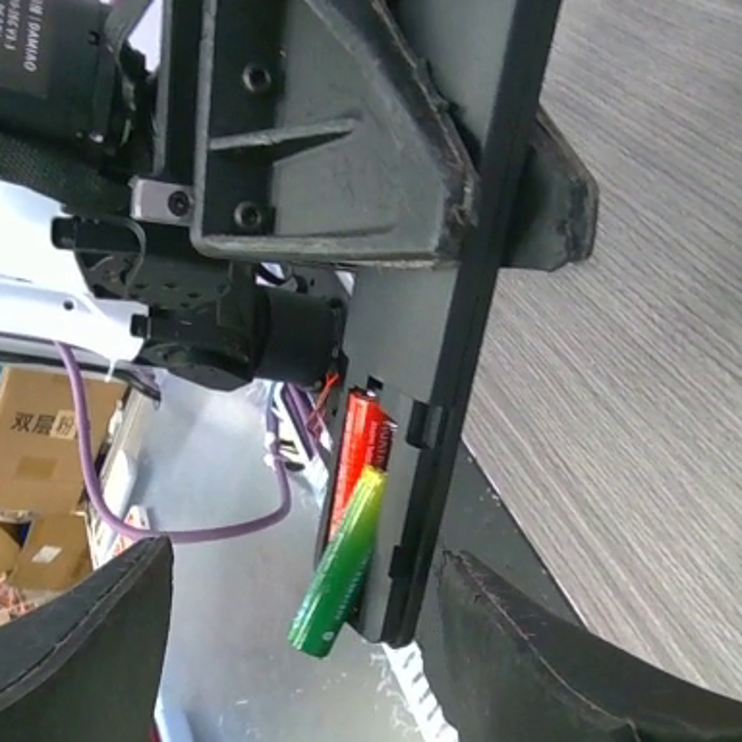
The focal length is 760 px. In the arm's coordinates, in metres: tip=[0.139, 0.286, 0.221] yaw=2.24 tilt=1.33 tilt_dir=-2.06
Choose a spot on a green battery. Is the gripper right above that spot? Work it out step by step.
Green battery: at (335, 590)
Going straight down, the gripper lands at: (344, 557)
Offset right in the image ≈ -0.003 m
Offset up in the image ≈ -0.007 m
Image right, in the arm's axes = (cos(yaw), sin(yaw)) = (cos(2.24), sin(2.24)) = (-0.620, 0.784)
Image up, in the arm's axes = (-sin(yaw), cos(yaw)) = (-0.784, -0.620)
Move = offset right × image right + offset up × image up = -0.003 × (-0.620, 0.784) + (-0.007) × (-0.784, -0.620) = (0.007, 0.002) m
New position = tip + move = (0.139, 0.286) + (0.007, 0.002) = (0.146, 0.288) m
Length of the move = √(0.007² + 0.002²) = 0.007 m
Lined up (within 0.02 m)? 0.007 < 0.02, so yes
